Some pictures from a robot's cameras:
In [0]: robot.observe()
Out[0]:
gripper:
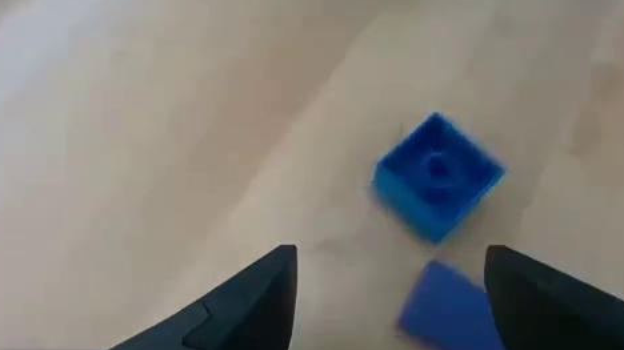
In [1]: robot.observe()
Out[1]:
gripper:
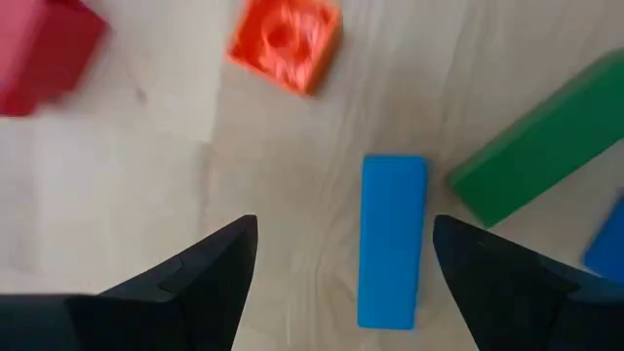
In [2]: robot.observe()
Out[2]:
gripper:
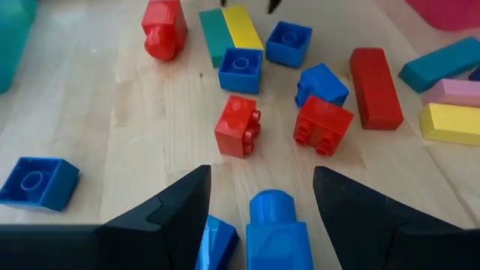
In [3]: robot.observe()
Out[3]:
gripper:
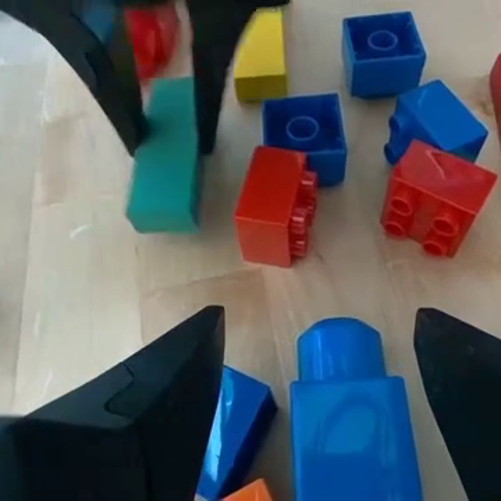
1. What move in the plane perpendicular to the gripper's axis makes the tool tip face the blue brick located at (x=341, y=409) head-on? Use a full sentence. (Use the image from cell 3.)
Move 0.2 inches right and 0.9 inches down to align with the blue brick located at (x=341, y=409).
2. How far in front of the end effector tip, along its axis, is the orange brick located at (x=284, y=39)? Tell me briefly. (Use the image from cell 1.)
The orange brick located at (x=284, y=39) is 1.0 inches ahead.
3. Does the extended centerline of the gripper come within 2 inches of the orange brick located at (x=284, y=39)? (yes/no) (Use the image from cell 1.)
no
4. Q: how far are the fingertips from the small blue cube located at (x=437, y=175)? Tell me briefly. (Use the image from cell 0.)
That's about 1.8 inches.
